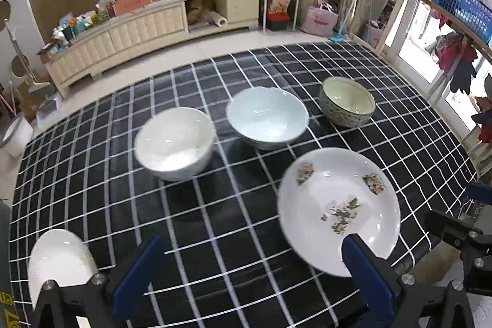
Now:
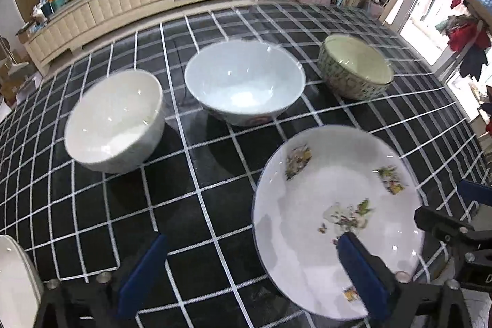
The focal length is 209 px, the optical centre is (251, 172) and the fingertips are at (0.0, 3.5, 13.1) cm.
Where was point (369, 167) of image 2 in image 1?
[357, 175]
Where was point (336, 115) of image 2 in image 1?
[332, 140]
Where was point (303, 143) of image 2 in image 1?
[308, 160]
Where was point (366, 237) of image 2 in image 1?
[356, 223]
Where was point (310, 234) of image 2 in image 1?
[316, 221]
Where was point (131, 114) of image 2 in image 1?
[185, 140]
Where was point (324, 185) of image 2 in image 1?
[324, 188]
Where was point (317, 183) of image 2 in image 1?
[319, 187]
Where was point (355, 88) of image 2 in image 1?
[346, 120]
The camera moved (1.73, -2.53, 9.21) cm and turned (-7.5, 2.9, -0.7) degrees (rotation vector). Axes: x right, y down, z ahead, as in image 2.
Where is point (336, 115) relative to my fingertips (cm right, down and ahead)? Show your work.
In image 1: (332, 140)
Lens distortion: small
With the camera's turn undone = (332, 140) rotated by (7.5, -2.9, 0.7) degrees = (323, 113)
Parallax in x = 323 − 336 = -13 px
Pixels from centre = 323 − 251 = 72 px
Depth = (focal length × move right − pixels from centre × move ahead) / parallax = (209 × 1.73 − 72 × 9.21) / (-13) = (361.57 − 663.12) / (-13) = -301.55 / (-13) = 23.2 cm
Right of the camera ≈ 10.3 cm
Down from the camera ≈ -6.9 cm
Offset = (right, down, depth) − fingertips = (10.3, -6.9, 23.2) − (0.0, 3.5, 13.1) = (10.3, -10.4, 10.1) cm
If I closed now, would that point be between the fingertips? no
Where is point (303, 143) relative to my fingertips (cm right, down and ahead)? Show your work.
In image 1: (308, 160)
Lens distortion: too large to triangulate
Depth by eye ≈ 18.7 cm
Right of the camera ≈ 4.8 cm
Down from the camera ≈ -2.7 cm
Offset = (right, down, depth) − fingertips = (4.8, -2.7, 18.7) − (0.0, 3.5, 13.1) = (4.8, -6.2, 5.6) cm
If I closed now, would that point be between the fingertips? no
